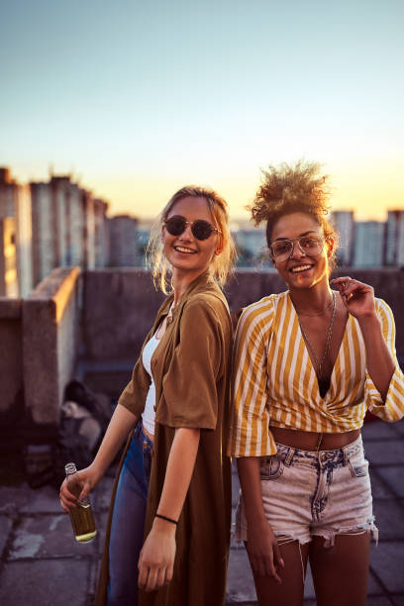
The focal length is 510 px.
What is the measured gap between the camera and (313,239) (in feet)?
6.11

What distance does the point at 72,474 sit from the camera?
6.96ft

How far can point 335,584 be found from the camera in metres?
1.79

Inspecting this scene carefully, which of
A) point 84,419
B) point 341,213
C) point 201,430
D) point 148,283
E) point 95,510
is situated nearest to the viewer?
point 201,430

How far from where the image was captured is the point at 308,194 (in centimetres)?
190

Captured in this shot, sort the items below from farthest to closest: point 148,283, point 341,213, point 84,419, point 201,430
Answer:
point 341,213
point 148,283
point 84,419
point 201,430

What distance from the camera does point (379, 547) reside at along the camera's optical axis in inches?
139

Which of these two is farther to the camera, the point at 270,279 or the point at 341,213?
the point at 341,213

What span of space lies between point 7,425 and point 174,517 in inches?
142

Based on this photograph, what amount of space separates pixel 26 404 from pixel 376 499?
3.13 meters

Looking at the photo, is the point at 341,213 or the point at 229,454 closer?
the point at 229,454

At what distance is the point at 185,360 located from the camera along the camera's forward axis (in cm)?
165

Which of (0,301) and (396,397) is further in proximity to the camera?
(0,301)

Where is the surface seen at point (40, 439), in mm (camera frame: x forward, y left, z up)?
(4605, 1469, -1235)

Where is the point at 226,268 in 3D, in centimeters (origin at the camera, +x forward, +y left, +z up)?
(234, -11, 16)

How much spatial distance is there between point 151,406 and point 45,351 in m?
2.79

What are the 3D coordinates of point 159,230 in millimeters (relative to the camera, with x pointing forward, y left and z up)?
(2410, 200, 346)

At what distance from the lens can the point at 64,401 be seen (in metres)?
5.18

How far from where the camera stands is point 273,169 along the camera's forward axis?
195 centimetres

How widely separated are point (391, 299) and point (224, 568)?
6.28 metres

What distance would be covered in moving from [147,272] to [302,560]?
17.4ft

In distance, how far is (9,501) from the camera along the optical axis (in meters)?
4.04

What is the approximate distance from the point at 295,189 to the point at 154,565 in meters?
1.37
